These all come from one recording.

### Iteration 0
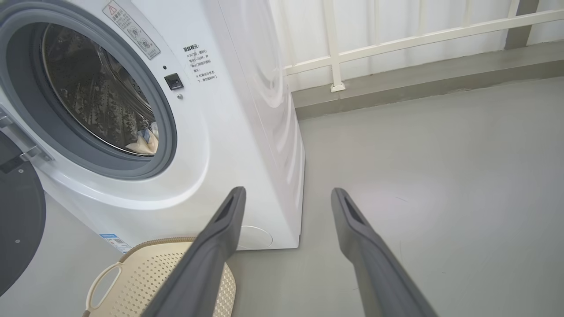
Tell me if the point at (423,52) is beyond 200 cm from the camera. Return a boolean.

False

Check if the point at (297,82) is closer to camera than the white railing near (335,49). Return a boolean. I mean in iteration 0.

False

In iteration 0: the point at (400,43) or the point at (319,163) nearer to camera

point at (319,163)


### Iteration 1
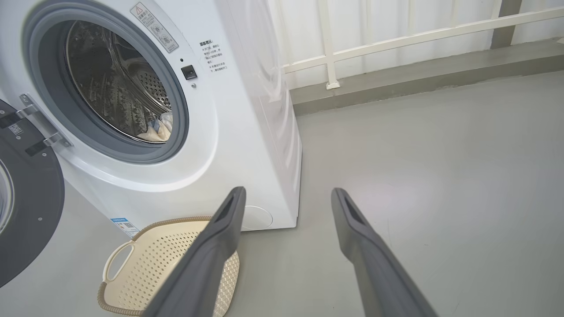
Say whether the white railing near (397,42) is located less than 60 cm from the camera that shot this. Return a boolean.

False

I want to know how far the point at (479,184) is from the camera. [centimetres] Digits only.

53


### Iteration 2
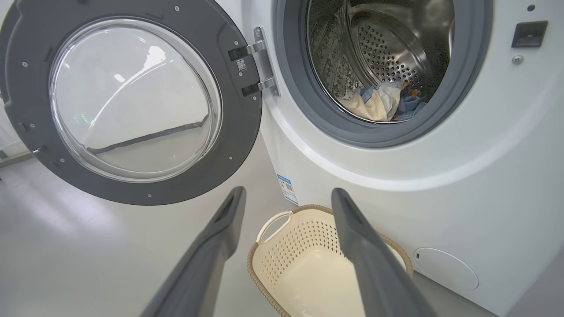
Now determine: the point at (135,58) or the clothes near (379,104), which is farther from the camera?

clothes near (379,104)

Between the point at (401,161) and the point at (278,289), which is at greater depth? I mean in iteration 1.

point at (401,161)

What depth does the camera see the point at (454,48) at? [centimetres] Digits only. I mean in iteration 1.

107

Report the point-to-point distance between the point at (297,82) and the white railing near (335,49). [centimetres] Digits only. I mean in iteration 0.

25

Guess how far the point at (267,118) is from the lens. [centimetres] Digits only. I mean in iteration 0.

41

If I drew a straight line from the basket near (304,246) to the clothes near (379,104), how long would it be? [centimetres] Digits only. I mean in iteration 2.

38

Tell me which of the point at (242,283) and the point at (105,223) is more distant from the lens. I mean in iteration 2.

point at (105,223)

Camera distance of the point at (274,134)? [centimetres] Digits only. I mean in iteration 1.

48

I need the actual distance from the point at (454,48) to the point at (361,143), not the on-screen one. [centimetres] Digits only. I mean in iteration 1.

81

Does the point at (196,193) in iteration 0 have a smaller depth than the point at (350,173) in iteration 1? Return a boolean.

True

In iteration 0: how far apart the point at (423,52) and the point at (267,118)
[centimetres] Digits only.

107

